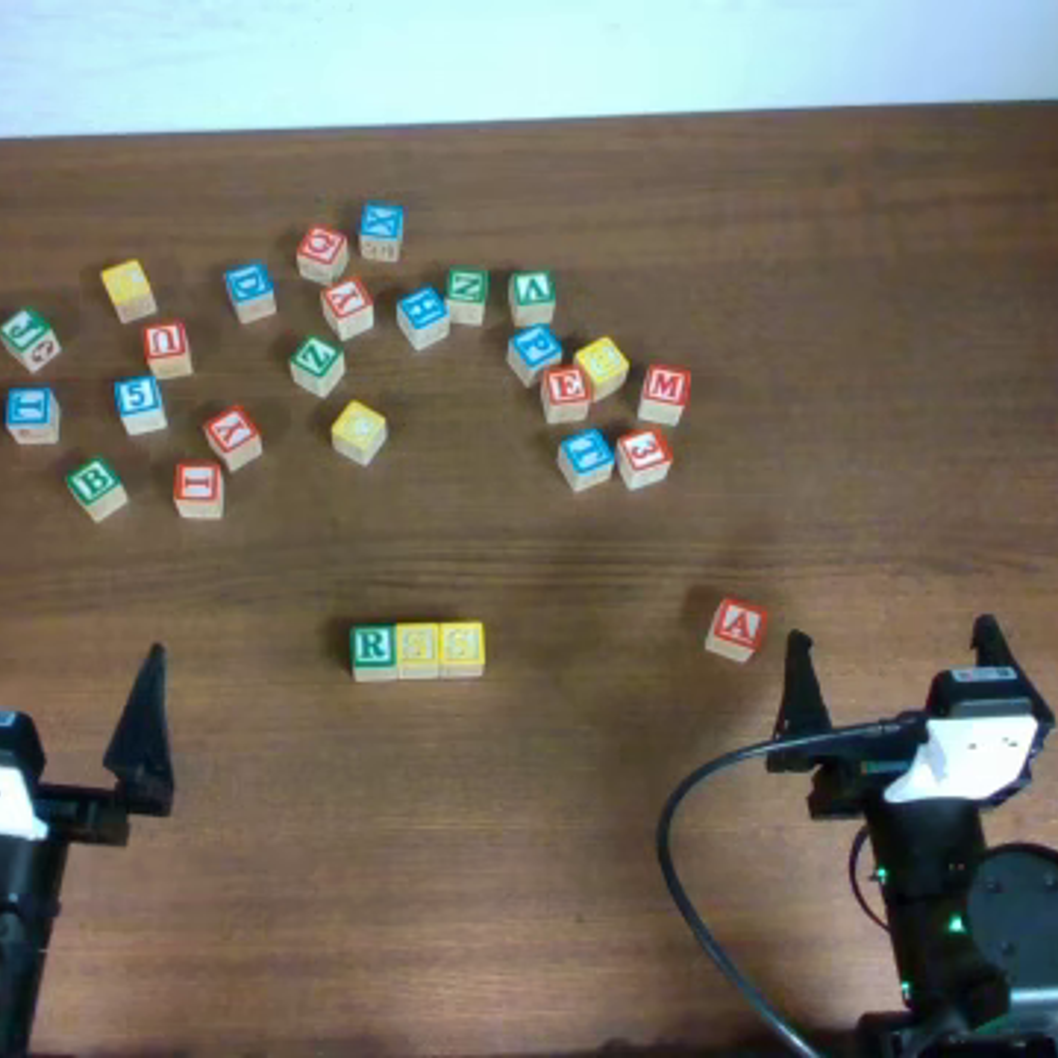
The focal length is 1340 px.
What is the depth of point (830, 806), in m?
0.736
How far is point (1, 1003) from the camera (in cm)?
60.1
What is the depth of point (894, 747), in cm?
70.4
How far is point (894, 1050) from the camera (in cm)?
66.2
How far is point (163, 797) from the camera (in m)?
0.694
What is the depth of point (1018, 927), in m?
0.596
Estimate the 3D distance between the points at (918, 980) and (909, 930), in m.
0.024
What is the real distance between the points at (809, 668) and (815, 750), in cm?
5.0
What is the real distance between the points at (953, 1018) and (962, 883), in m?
0.070
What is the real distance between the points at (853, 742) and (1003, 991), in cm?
15.0
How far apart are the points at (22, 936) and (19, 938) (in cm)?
0.2
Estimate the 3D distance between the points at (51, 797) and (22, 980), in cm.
9.7
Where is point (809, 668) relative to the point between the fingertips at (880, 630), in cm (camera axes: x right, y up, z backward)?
-5.0, -1.9, 3.1
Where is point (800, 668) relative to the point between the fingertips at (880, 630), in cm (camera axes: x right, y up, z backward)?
-5.4, -1.9, 3.0
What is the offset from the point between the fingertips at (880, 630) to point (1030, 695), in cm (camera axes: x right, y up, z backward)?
6.3, -3.1, 5.0
